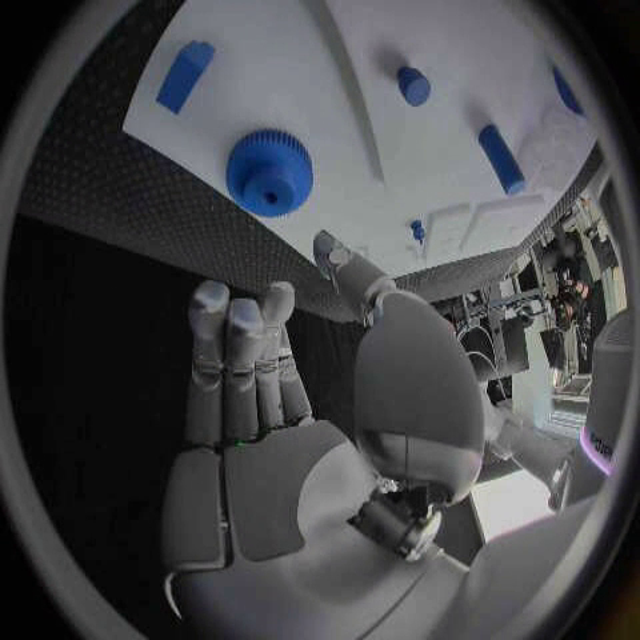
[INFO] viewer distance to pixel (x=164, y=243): 15.1 cm.
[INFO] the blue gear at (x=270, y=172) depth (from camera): 8.9 cm.
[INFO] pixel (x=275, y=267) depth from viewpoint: 25.3 cm.
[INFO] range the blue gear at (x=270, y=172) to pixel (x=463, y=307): 131.1 cm.
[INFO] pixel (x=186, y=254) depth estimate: 17.9 cm.
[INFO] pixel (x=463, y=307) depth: 94.0 cm.
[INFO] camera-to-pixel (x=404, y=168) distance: 10.0 cm.
